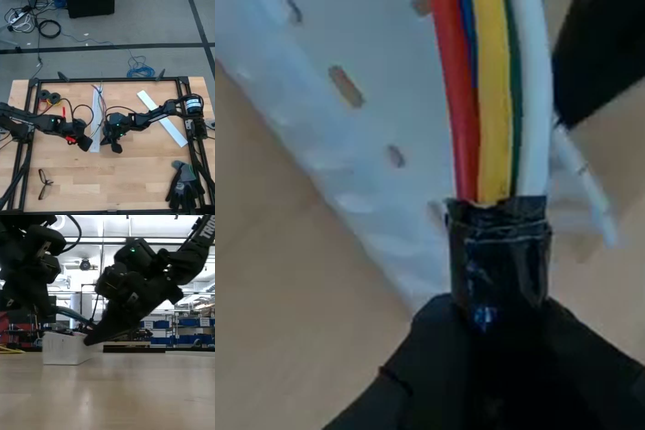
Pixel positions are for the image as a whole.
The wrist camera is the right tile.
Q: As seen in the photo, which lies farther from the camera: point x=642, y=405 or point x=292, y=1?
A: point x=292, y=1
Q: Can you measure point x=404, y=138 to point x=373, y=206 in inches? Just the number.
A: 0.8
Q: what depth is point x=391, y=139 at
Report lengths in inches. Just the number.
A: 6.4
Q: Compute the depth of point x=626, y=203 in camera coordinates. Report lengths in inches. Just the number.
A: 8.5
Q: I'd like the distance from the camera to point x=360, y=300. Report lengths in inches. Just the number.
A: 6.5
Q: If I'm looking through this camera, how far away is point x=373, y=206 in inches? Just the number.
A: 6.4
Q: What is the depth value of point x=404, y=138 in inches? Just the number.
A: 6.4
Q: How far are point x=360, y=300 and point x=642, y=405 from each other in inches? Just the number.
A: 4.3
